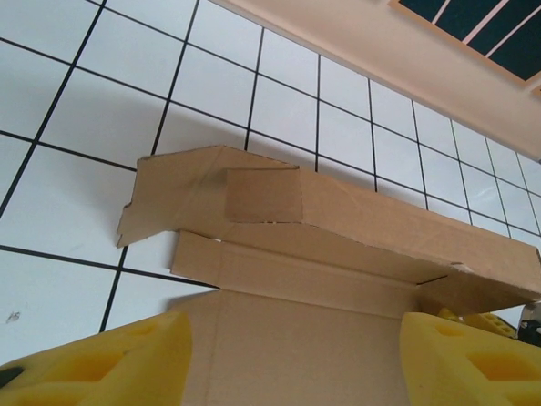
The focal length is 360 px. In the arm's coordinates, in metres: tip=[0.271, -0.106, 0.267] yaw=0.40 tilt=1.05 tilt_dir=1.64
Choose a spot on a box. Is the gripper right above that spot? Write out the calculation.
Box: pixel (319, 260)
Where the gripper would land: (138, 372)
Gap right in the image ≈ 0.168 m
Gap up in the image ≈ 0.120 m
Image right, in the arm's axes = (cos(yaw), sin(yaw)) = (cos(0.40), sin(0.40)) = (0.921, 0.389)
Image up, in the arm's axes = (-sin(yaw), cos(yaw)) = (-0.389, 0.921)
Move = gap right × image right + gap up × image up = 0.168 × (0.921, 0.389) + 0.120 × (-0.389, 0.921) = (0.108, 0.176) m
Goal = tip + move = (0.271, -0.106) + (0.108, 0.176) = (0.379, 0.070) m
Length of the move = √(0.108² + 0.176²) = 0.206 m
Lined up (within 0.02 m)? 0.206 ≥ 0.02, so no
